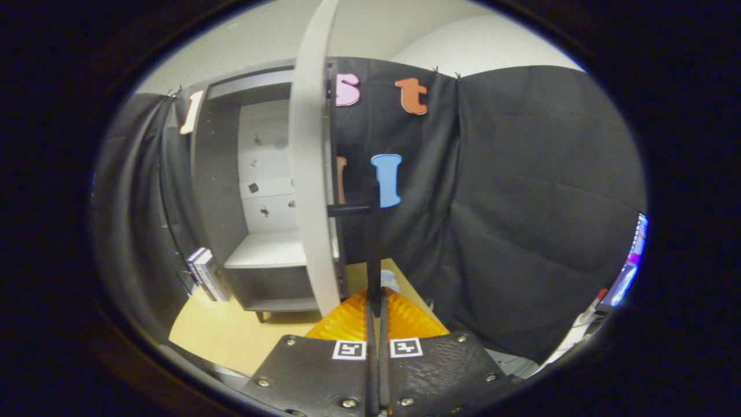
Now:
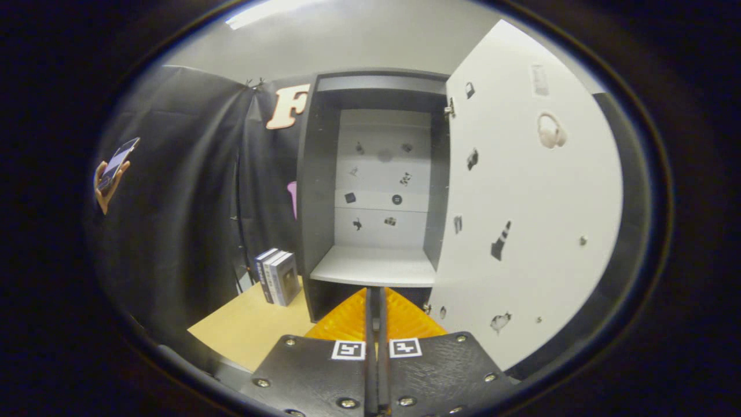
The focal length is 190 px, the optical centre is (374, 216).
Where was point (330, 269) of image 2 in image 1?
[243, 257]
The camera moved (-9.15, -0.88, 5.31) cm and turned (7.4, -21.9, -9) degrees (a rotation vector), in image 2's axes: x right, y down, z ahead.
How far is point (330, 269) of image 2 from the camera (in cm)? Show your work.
In image 1: (243, 257)
Lens distortion: too large to triangulate
Depth by eye ≈ 48.4 cm
